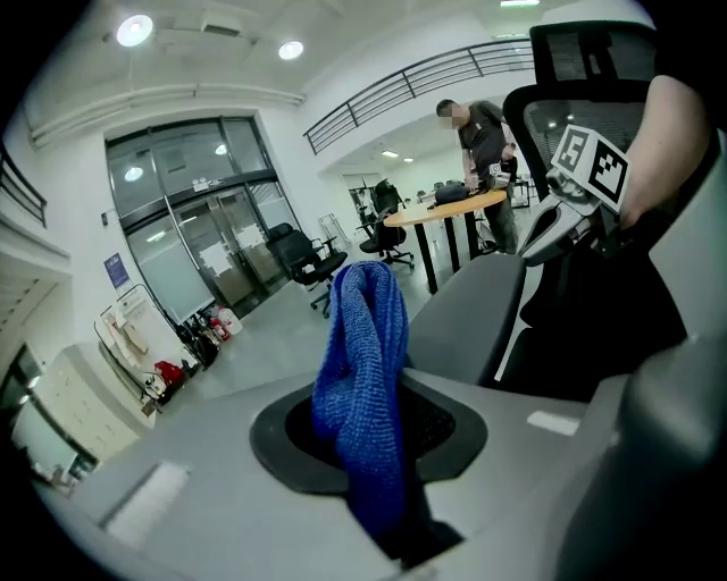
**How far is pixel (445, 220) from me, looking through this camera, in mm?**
Roughly 1570 mm.

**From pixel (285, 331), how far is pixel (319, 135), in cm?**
Roughly 497.3 cm.

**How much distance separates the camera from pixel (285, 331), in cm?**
Roughly 191.8 cm.

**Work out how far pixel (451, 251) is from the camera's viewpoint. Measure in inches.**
Roughly 66.6 in.

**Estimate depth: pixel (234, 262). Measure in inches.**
Roughly 113.3 in.

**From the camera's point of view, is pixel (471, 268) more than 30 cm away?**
No.

